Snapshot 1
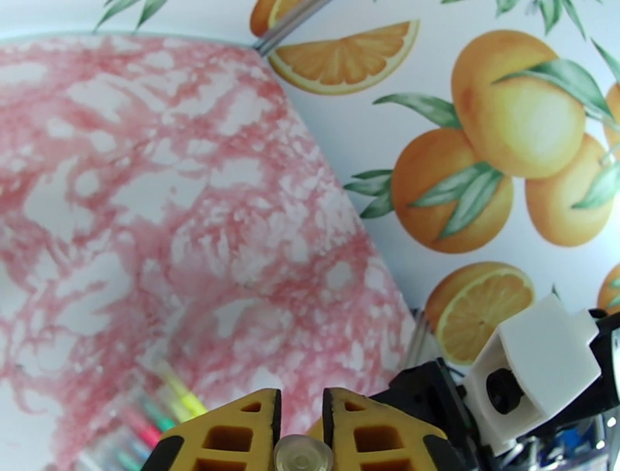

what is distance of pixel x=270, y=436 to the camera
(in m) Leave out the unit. 0.064
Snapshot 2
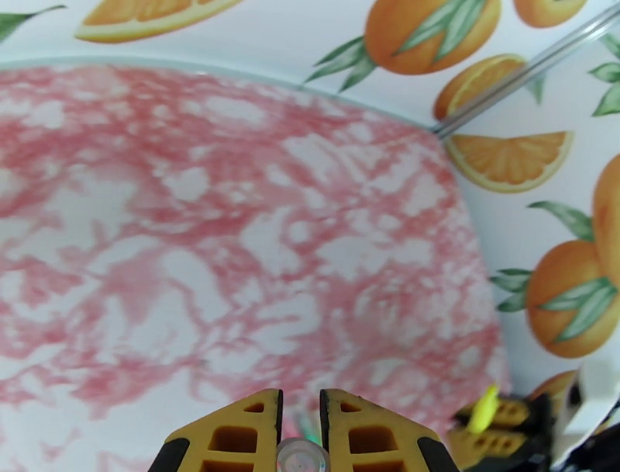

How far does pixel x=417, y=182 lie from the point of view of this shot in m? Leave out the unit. 0.574
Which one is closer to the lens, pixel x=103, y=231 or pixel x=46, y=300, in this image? pixel x=46, y=300
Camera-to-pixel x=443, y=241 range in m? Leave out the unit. 0.556
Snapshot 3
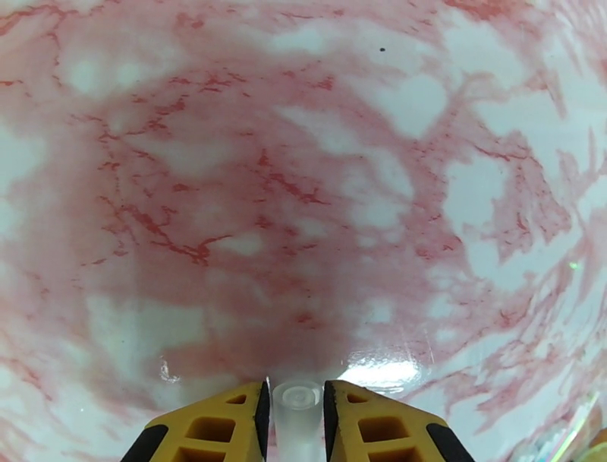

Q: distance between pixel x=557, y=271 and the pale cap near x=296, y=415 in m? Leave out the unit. 0.132
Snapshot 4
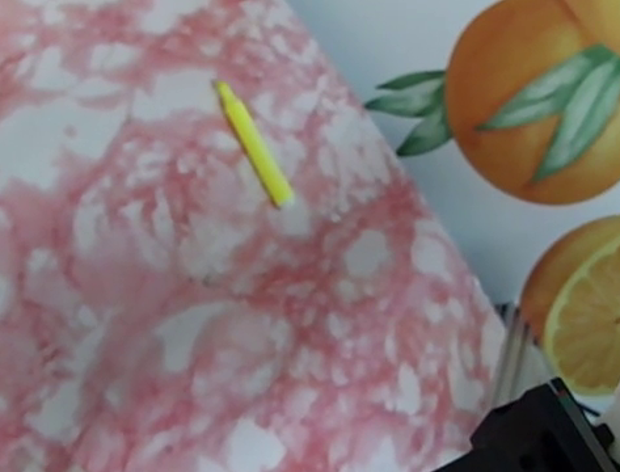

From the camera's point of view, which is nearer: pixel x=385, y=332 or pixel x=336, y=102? pixel x=385, y=332
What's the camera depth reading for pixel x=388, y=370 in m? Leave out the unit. 0.469
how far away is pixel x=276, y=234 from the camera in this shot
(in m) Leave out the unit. 0.438
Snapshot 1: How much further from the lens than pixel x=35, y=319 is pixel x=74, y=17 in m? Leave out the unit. 0.087
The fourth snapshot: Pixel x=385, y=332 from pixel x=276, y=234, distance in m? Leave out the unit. 0.136
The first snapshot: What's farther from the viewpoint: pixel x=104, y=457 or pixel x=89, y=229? pixel x=89, y=229
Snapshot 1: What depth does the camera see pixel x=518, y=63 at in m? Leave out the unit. 0.447
